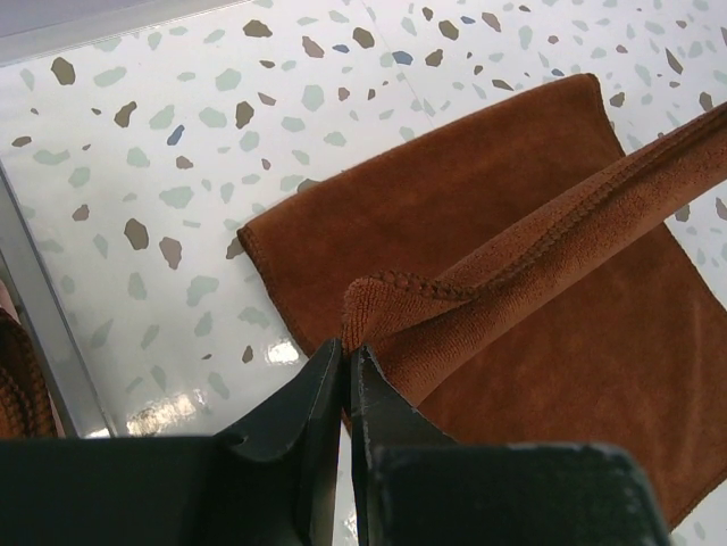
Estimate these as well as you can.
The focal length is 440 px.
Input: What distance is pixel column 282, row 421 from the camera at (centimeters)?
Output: 8.2 cm.
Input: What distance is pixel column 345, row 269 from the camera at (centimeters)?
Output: 28.4 cm.
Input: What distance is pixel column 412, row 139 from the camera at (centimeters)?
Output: 31.7 cm.
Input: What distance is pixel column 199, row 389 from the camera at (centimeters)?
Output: 25.5 cm.
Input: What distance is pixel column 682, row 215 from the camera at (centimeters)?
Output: 35.3 cm.
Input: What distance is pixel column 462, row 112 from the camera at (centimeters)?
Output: 33.2 cm.
